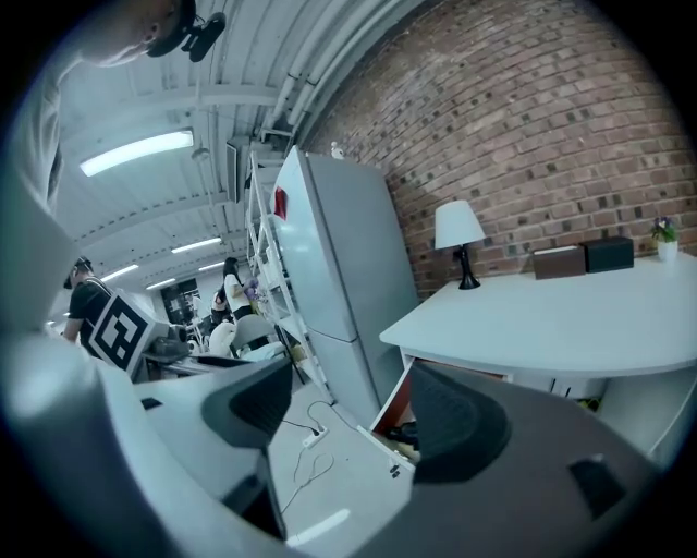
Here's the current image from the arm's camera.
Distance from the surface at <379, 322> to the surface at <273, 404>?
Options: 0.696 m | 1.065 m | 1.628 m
0.696 m
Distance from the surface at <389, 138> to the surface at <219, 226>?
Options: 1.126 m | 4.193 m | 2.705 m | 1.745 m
4.193 m
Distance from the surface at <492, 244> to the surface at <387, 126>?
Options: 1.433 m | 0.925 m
0.925 m
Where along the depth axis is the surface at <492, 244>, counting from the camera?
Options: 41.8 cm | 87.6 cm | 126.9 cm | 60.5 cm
60.5 cm
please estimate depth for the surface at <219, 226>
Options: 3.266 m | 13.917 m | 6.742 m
3.266 m
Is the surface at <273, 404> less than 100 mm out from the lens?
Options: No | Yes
Yes
